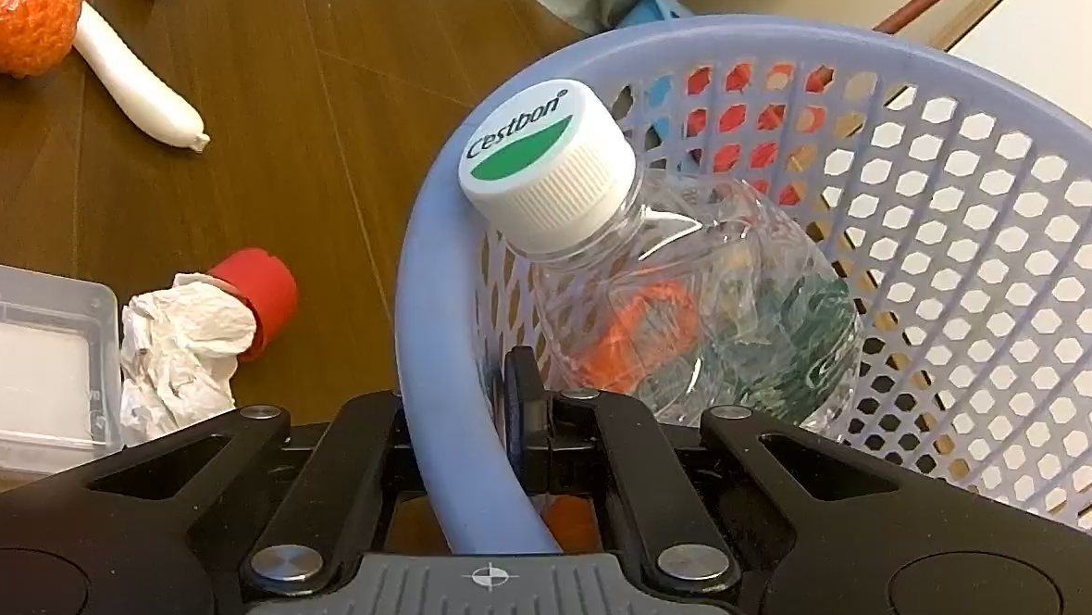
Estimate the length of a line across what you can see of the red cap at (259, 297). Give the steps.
Actual size ≈ 3.4 cm
Opposite edges: (241, 250), (274, 336)
Apparent size = √((274 − 241)² + (336 − 250)²) = 92 px
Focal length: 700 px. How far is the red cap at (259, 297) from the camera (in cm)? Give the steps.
Distance from the camera = focal length × actual size / apparent size = 700 × 3.4 / 92 = 25.9 cm
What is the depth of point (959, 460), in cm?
22.3
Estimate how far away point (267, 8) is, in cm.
39.4
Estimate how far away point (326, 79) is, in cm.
39.0
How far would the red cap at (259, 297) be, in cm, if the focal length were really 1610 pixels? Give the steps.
Distance from the camera = focal length × actual size / apparent size = 1610 × 3.4 / 92 = 59.5 cm
